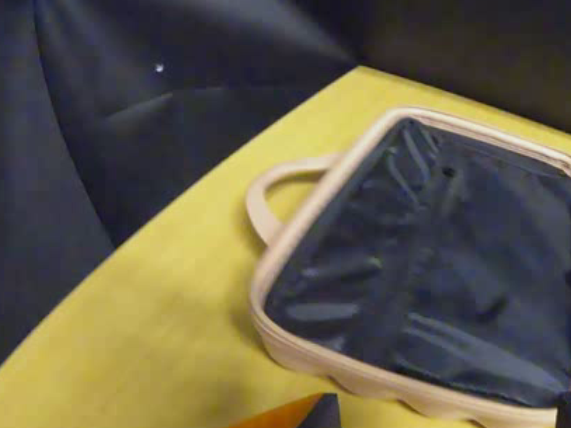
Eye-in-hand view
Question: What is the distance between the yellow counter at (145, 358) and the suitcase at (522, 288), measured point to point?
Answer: Roughly 11.2 in in a straight line.

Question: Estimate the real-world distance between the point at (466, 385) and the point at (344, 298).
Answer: I get 3.9 in.

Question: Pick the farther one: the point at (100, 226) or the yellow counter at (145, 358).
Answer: That's the point at (100, 226).

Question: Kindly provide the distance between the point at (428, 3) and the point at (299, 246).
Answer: About 15.4 in apart.

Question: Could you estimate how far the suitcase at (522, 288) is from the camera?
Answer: About 11.4 in.

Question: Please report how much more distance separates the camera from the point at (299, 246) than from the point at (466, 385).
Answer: The point at (299, 246) is 3.0 in farther back.

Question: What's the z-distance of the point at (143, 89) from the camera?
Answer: Estimated at 26.0 in.

